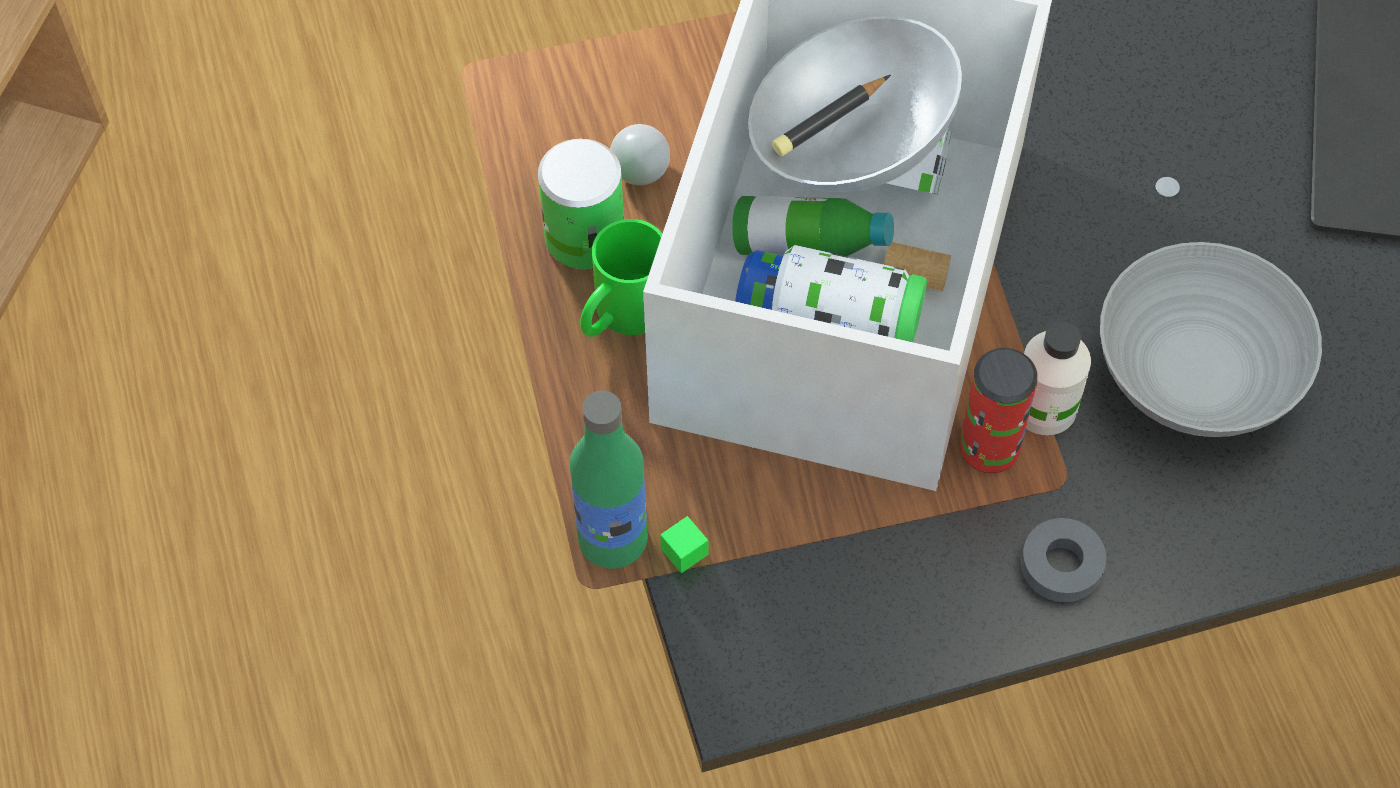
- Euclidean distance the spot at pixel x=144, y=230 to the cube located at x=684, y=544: 143 centimetres
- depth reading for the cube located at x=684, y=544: 198 centimetres
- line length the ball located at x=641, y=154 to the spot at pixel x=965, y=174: 31 centimetres
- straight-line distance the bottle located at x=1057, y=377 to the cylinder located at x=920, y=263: 19 centimetres
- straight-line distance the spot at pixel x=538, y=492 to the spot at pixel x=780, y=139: 102 centimetres
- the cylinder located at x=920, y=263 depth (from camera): 211 centimetres
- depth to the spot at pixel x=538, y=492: 296 centimetres
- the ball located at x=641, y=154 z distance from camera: 215 centimetres
